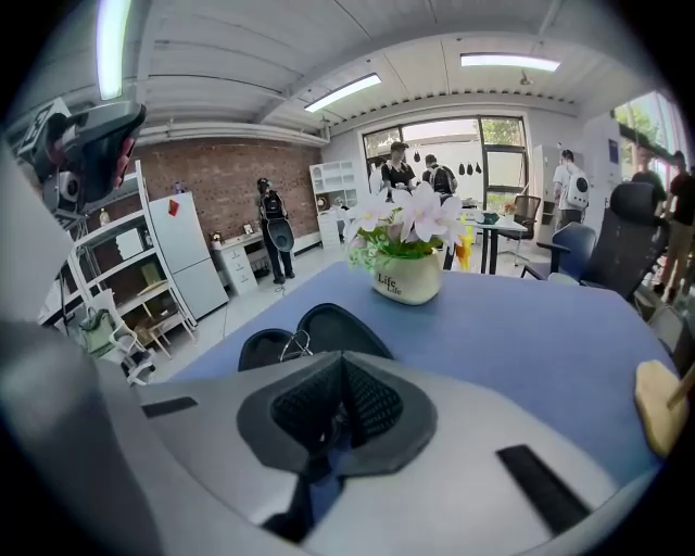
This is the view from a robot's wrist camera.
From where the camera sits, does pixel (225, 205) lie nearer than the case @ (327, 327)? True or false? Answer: False
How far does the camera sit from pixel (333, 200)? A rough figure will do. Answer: Roughly 13 feet.
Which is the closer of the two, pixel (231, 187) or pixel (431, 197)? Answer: The nearer one is pixel (431, 197).
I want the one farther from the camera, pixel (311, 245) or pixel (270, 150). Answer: Pixel (311, 245) is further away.
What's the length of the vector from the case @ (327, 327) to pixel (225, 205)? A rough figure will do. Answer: Close to 11 feet.
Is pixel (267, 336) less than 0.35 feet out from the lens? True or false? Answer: False
